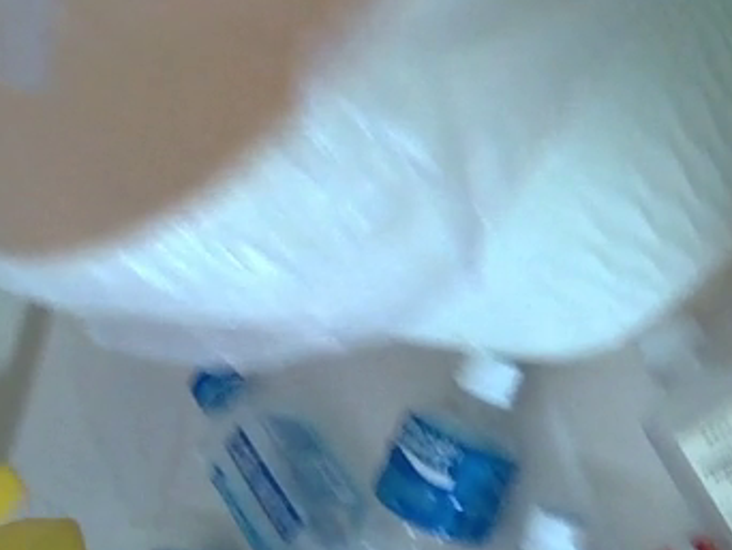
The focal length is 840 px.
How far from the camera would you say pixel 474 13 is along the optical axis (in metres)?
0.170

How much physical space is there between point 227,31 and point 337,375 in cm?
23.3

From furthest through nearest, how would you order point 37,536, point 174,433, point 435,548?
point 174,433, point 435,548, point 37,536

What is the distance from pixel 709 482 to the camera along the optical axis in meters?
0.328

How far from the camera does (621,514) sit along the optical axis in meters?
0.402

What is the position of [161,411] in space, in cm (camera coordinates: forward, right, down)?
(62.4, -14.8, 10.0)

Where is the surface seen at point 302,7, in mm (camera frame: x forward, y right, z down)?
(401, -30, -128)

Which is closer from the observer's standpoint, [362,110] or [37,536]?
[37,536]

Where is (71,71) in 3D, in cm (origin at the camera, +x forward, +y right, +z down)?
(32.9, -11.3, -7.8)

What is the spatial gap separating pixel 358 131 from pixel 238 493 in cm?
35.3

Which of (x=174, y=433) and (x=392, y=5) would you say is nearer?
(x=392, y=5)

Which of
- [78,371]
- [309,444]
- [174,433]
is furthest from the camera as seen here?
[78,371]

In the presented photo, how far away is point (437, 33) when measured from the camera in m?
0.166

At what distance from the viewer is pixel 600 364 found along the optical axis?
0.426 m

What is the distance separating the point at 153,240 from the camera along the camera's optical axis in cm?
19.2

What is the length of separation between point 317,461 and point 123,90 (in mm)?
238

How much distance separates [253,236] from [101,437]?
20.44 inches

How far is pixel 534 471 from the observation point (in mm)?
436

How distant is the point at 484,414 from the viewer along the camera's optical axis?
461mm

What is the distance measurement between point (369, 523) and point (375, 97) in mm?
336

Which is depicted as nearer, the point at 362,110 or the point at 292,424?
the point at 362,110

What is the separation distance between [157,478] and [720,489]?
1.346 feet

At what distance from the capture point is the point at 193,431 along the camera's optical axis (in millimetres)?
599
